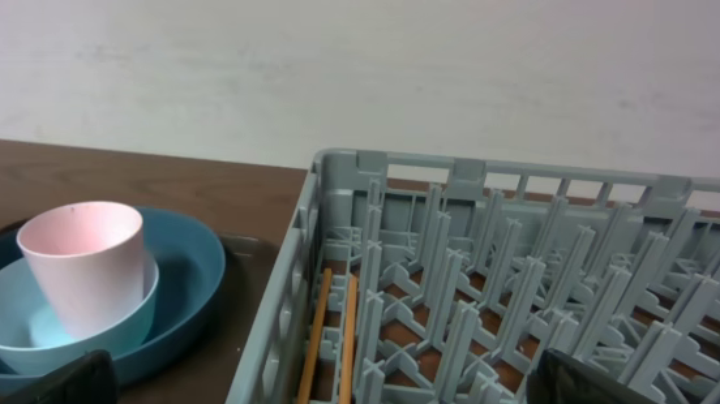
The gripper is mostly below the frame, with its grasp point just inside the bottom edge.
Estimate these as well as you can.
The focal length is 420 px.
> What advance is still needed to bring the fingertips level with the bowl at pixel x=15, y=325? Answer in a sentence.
Along the tool axis, the bowl at pixel x=15, y=325 sits beyond the tool tip by 6.5 inches.
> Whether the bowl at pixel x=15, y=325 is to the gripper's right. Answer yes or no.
no
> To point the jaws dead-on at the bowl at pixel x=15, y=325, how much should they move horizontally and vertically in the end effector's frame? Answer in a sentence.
In the gripper's own frame, pointing the fingers straight at the bowl at pixel x=15, y=325 calls for a shift of 8.3 inches to the left and 4.3 inches down.
